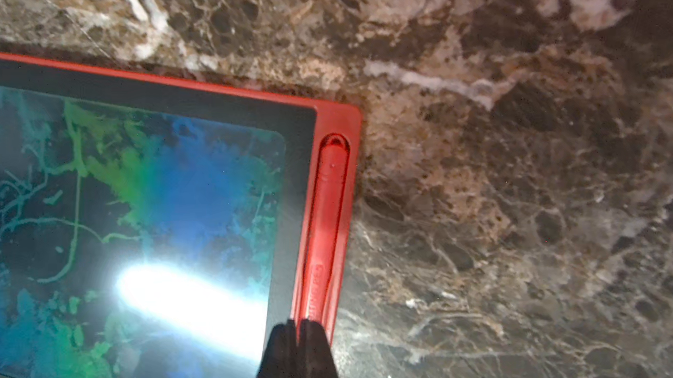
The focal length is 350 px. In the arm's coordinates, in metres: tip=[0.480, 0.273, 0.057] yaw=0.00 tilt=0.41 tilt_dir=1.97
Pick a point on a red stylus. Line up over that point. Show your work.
Red stylus: at (333, 157)
Spot straight below the gripper: (309, 280)
Offset right in the image ≈ 0.008 m
Offset up in the image ≈ 0.043 m
Image right, in the arm's axes = (cos(yaw), sin(yaw)) = (cos(0.00), sin(0.00)) = (1.000, 0.000)
Image up, in the arm's axes = (-sin(yaw), cos(yaw)) = (0.000, 1.000)
Move = offset right * image right + offset up * image up = 0.008 * (1.000, 0.000) + 0.043 * (0.000, 1.000) = (0.008, 0.043) m
Target = tip + move = (0.480, 0.273) + (0.008, 0.043) = (0.488, 0.316) m
Length of the move = sqrt(0.008^2 + 0.043^2) = 0.044 m
Lined up already (within 0.02 m)? 0.044 >= 0.02, so no
